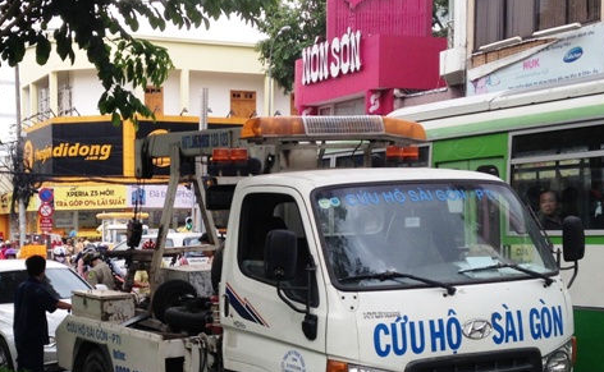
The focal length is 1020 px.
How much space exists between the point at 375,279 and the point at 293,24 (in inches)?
1101

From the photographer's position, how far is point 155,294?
27.2 feet

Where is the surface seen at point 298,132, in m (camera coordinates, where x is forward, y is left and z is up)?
(7.21, 0.03, 0.38)

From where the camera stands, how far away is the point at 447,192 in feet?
22.0

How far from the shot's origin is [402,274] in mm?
6166

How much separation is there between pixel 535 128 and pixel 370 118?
6.79ft

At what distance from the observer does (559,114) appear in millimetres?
8761

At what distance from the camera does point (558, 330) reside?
6.44m

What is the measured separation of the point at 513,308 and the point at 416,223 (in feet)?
2.57

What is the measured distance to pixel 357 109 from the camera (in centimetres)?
2933

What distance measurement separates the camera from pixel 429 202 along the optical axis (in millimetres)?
6583

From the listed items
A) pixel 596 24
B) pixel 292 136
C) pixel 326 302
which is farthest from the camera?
pixel 596 24

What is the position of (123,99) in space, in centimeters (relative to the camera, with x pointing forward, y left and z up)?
(891, 158, 77)

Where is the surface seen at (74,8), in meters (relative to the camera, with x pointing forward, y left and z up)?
(8.31, 1.88, 1.48)

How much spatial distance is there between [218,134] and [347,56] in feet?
68.4

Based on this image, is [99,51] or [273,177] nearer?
[273,177]

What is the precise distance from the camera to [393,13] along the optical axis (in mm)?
27997

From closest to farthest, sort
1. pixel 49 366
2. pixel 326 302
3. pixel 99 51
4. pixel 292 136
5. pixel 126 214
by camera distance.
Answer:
1. pixel 326 302
2. pixel 292 136
3. pixel 99 51
4. pixel 49 366
5. pixel 126 214

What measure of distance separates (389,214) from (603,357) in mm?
2853

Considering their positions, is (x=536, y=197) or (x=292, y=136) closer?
(x=292, y=136)

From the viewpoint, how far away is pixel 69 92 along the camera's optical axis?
47929mm

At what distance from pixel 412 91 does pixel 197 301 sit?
2061cm

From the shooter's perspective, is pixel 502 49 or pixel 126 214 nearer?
pixel 502 49
